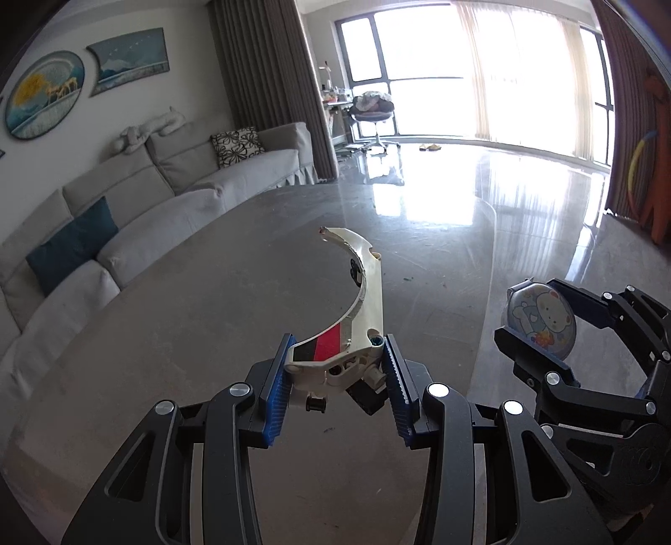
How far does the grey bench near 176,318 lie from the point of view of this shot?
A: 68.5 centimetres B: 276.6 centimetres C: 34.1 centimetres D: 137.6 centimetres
C: 34.1 centimetres

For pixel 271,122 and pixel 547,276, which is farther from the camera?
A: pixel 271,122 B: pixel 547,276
A: pixel 271,122

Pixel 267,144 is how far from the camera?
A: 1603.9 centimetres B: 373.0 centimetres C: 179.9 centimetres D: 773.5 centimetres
C: 179.9 centimetres

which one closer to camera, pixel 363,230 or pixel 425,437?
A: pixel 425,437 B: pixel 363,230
A: pixel 425,437

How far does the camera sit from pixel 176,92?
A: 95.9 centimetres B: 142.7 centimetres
B: 142.7 centimetres

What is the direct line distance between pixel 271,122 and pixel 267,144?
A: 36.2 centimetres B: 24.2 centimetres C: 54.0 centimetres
A: 36.2 centimetres

